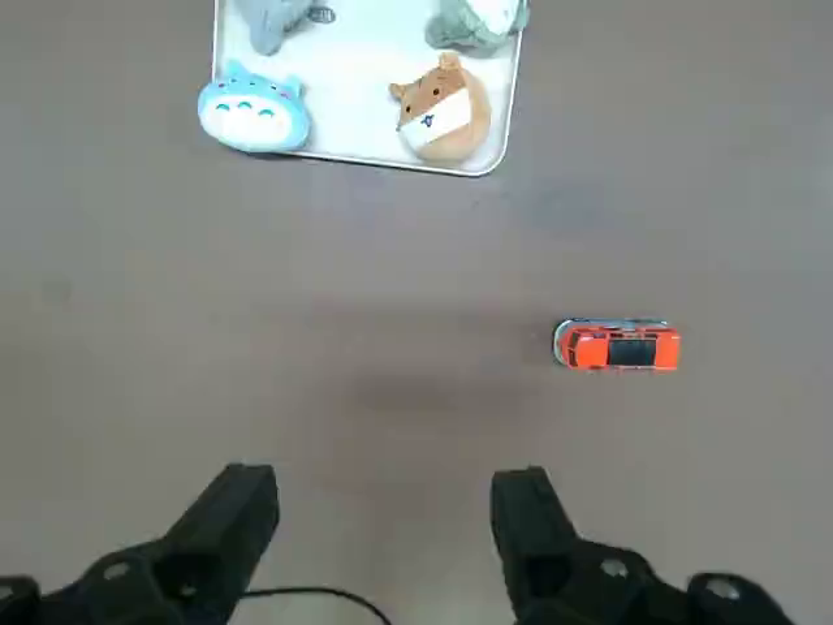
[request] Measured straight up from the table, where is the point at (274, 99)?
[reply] approx. 2.0 inches
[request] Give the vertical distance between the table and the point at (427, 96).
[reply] approx. 2.4 inches
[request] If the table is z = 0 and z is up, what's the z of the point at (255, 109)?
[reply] approx. 2.1 inches
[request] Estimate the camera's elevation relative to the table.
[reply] approx. 21.7 inches
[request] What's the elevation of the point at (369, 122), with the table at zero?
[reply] approx. 0.0 inches
